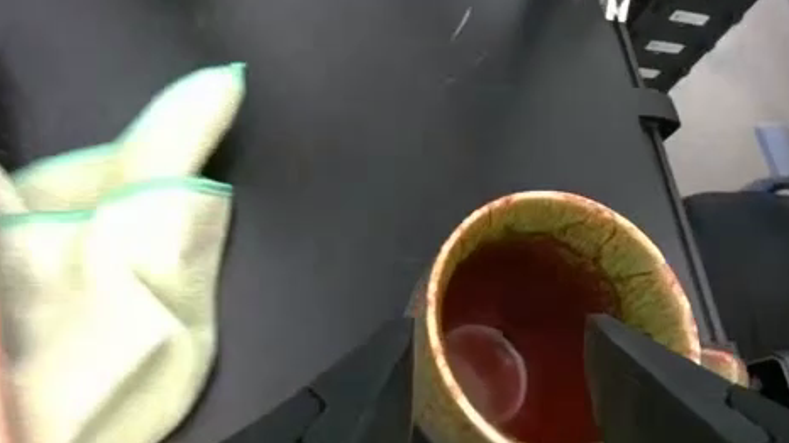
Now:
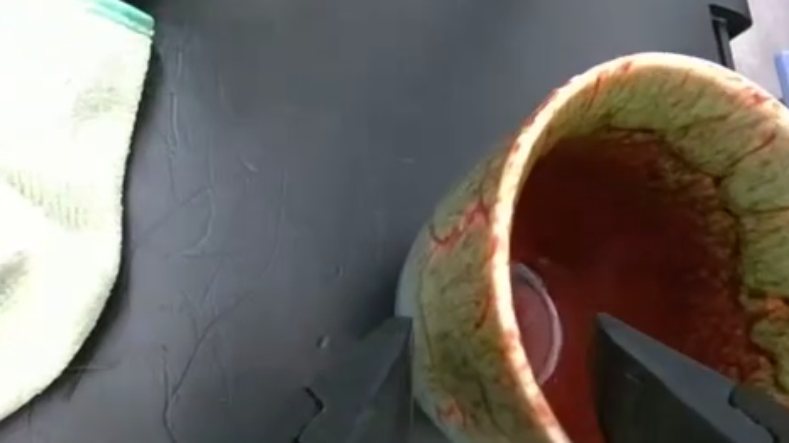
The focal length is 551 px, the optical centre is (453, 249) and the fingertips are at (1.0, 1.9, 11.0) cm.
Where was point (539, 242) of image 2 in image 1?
[501, 313]
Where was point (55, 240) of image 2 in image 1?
[179, 333]
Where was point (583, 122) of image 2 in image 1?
[491, 233]
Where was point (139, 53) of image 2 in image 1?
[224, 209]
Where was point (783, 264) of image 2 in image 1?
[640, 311]
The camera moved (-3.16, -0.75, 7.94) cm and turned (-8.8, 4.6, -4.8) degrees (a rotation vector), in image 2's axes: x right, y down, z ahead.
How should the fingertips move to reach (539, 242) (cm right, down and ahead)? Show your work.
Same point in image 1: (501, 313)
Lens distortion: small
With the camera's turn undone = (501, 313) rotated by (8.8, -4.6, 4.8) degrees = (455, 230)
Parallax in x = 455 - 539 = -84 px
Pixels from centre = 455 - 453 = 2 px
Depth = (focal length * move right - pixels from centre * move ahead) / parallax = (551 * (-3.16) - 2 * 7.94) / (-84) = (-1741.16 - 15.88) / (-84) = -1757.04 / (-84) = 20.9 cm
Right of the camera = (x - centre x) * depth / focal length = (539 - 453) * 20.9 / 551 = 3.3 cm
Down from the camera = (y - centre y) * depth / focal length = (242 - 249) * 20.9 / 551 = -0.3 cm
Offset = (right, down, depth) - fingertips = (3.3, -0.3, 20.9) - (1.0, 1.9, 11.0) = (2.3, -2.2, 9.9) cm
Between the fingers? no
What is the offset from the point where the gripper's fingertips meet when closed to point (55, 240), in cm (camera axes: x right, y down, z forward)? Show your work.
Same point in image 1: (179, 333)
Lens distortion: small
With the camera's turn undone = (179, 333) rotated by (8.8, -4.6, 4.8) degrees = (121, 224)
Parallax in x = 121 - 55 = 66 px
Pixels from centre = 121 - 453 = -332 px
Depth = (focal length * move right - pixels from centre * move ahead) / parallax = (551 * (-3.16) - (-332) * 7.94) / 66 = (-1741.16 - (-2636.08)) / 66 = 894.92 / 66 = 13.6 cm
Right of the camera ~ -10.0 cm
Down from the camera ~ -0.2 cm
Offset = (right, down, depth) - fingertips = (-10.0, -0.2, 13.6) - (1.0, 1.9, 11.0) = (-11.0, -2.1, 2.6) cm
Between the fingers? no
